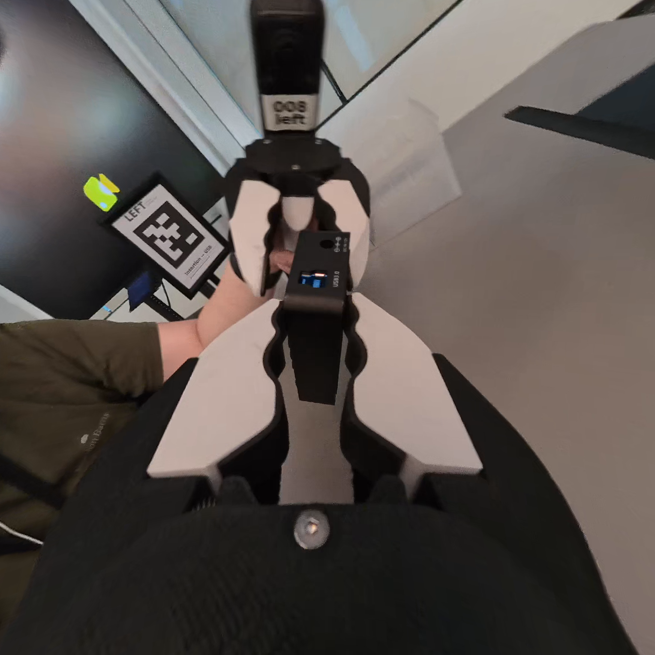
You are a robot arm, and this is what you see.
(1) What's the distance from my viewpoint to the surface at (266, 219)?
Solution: 0.18m
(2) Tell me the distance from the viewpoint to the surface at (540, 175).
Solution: 0.33m
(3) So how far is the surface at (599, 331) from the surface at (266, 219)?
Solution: 0.22m
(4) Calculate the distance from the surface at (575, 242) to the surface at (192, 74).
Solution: 3.02m
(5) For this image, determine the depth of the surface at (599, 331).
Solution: 0.20m
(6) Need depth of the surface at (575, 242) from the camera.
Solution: 0.25m
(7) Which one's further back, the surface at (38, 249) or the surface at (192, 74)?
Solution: the surface at (192, 74)
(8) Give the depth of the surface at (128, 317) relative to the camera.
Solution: 3.15m
